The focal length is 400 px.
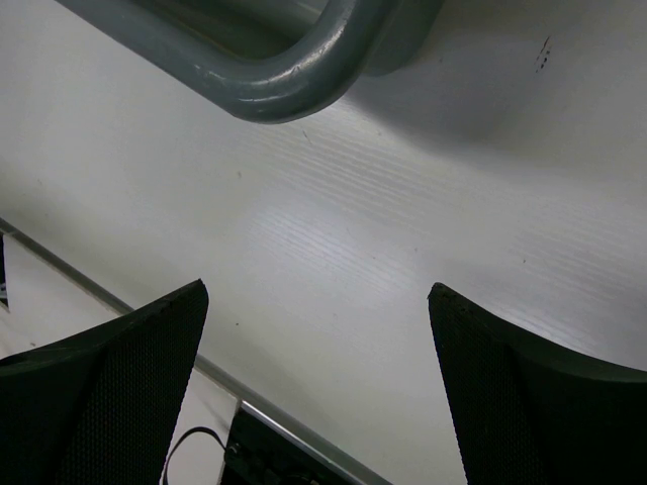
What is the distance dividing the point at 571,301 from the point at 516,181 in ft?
0.265

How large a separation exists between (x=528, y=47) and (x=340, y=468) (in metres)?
0.351

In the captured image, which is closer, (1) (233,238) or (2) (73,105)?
(1) (233,238)

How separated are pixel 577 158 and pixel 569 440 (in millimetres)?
205

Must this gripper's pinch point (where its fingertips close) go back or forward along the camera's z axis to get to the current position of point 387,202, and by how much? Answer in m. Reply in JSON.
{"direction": "forward", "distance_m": 0.130}

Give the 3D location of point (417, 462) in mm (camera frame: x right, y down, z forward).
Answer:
(68, 178, 314)

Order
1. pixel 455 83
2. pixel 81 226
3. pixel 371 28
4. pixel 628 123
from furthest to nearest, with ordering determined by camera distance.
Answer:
pixel 81 226 > pixel 455 83 > pixel 628 123 > pixel 371 28

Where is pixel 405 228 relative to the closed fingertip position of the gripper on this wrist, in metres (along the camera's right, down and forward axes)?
(0.057, -0.027, 0.128)

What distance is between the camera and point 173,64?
15.1 centimetres

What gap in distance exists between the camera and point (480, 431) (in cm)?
9.6

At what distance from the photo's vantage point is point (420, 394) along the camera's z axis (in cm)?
30.0

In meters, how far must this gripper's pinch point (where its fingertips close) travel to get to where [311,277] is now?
0.173

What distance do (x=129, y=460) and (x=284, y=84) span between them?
117 mm

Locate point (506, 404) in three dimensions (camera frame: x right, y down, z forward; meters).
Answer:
(0.036, 0.035, 0.082)

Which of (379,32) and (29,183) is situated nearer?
(379,32)

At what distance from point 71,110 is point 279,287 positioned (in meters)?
0.302

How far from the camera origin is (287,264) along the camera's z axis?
0.330 metres

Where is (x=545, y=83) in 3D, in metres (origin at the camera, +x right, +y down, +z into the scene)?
(0.120, -0.088, 0.221)

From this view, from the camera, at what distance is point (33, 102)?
17.41 inches

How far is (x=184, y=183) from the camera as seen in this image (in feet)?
1.192

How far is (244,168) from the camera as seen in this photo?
1.079 feet

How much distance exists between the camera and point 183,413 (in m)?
0.430

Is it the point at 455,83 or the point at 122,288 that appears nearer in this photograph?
the point at 455,83

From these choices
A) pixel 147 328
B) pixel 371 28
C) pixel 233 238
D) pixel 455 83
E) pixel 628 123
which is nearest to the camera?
pixel 147 328

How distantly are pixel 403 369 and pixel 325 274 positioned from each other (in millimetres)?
94

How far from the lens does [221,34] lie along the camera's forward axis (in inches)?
7.01

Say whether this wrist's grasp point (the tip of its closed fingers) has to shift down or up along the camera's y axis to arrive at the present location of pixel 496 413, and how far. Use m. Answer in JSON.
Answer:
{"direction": "down", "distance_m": 0.019}
